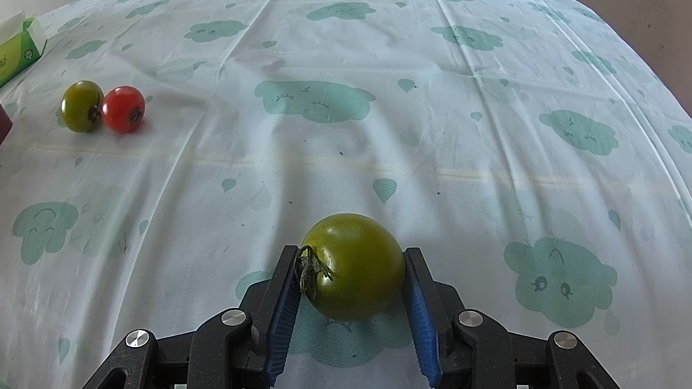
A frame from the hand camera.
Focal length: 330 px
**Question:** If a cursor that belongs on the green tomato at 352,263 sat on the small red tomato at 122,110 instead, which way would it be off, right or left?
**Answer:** Left

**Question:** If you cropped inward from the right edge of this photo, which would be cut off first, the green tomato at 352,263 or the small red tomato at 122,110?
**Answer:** The green tomato

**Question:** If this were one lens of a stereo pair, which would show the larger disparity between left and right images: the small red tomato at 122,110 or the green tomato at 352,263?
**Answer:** The green tomato

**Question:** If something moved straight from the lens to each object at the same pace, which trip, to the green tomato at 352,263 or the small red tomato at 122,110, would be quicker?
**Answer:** The green tomato

